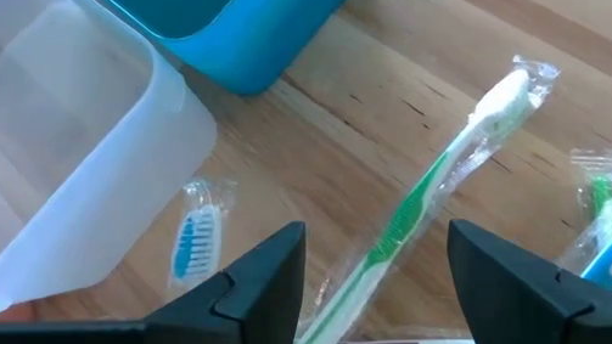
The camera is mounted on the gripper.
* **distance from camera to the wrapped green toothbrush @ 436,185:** 169 millimeters
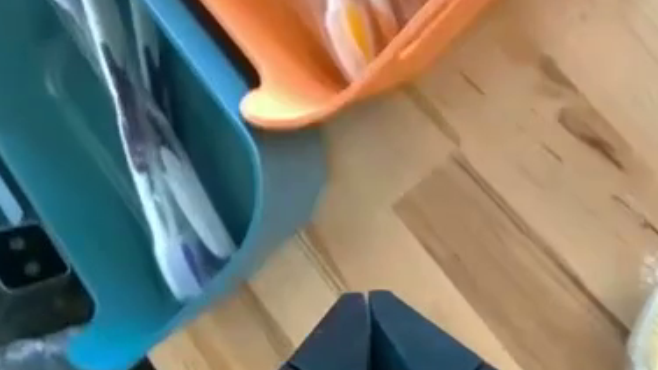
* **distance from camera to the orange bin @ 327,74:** 235 millimeters
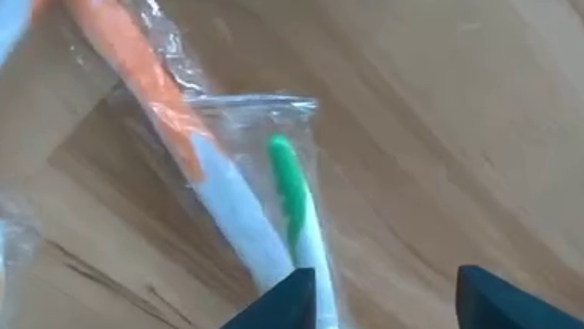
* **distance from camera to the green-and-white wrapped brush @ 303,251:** 144 millimeters
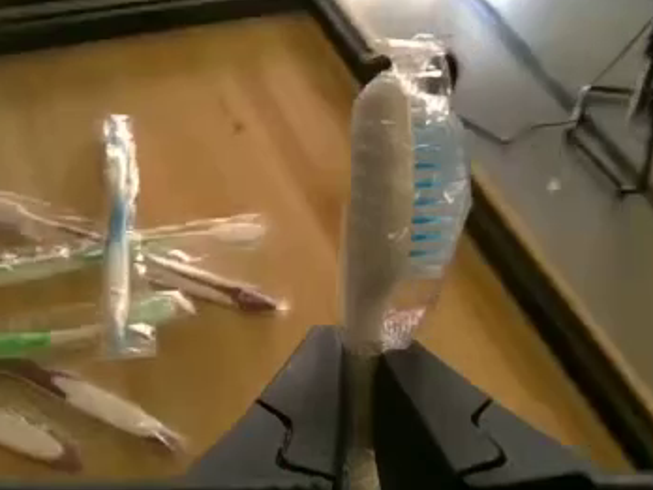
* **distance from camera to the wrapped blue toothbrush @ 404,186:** 91 millimeters
